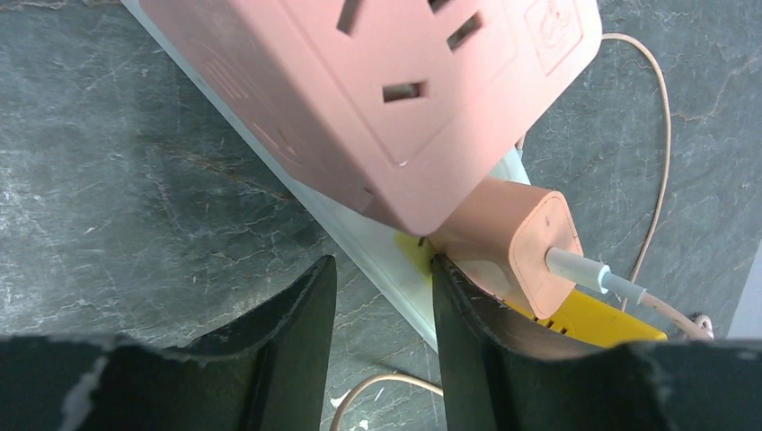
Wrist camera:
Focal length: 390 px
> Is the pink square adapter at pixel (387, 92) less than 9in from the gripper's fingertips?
yep
